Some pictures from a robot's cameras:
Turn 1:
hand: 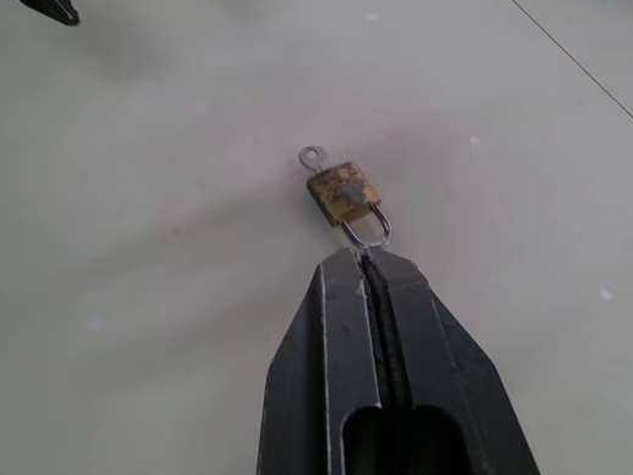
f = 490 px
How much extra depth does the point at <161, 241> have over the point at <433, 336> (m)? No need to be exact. approx. 0.13 meters
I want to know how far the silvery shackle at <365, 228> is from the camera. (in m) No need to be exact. approx. 0.21 meters
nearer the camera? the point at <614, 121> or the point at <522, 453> the point at <522, 453>
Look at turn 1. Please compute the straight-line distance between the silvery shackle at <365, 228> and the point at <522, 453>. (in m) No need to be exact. approx. 0.16 meters
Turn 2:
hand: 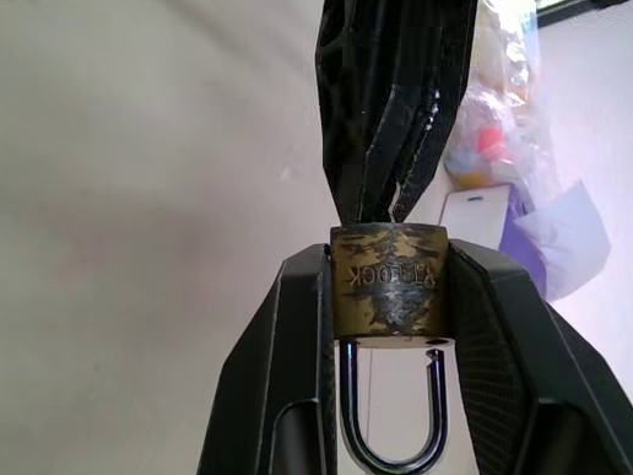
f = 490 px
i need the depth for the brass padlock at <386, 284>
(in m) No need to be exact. approx. 0.09 meters
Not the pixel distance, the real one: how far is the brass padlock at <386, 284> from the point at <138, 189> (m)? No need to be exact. approx. 0.11 meters
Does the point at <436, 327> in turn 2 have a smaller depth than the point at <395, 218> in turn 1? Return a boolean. true
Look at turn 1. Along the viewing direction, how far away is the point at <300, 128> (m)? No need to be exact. approx. 0.24 meters
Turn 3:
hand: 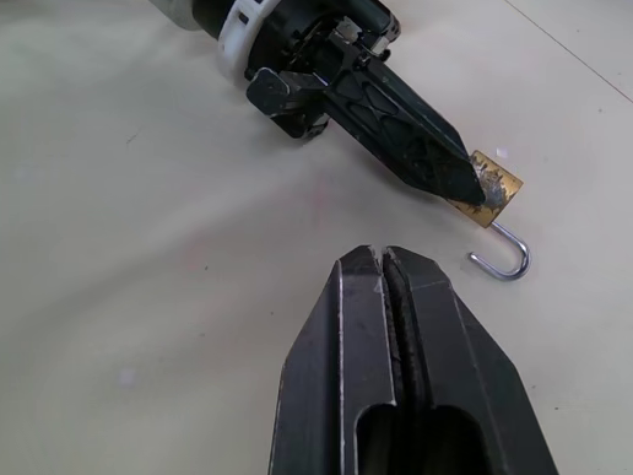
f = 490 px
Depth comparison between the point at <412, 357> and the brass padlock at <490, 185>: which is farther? the brass padlock at <490, 185>
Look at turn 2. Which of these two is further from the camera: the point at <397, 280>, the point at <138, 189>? the point at <138, 189>
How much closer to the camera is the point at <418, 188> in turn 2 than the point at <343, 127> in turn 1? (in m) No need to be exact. 0.14 meters
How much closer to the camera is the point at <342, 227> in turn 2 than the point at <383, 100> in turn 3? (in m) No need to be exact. 0.09 meters
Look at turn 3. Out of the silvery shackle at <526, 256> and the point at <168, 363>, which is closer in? the point at <168, 363>
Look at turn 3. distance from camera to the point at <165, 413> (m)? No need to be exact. approx. 0.15 meters
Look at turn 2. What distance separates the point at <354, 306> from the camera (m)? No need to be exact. approx. 0.09 meters
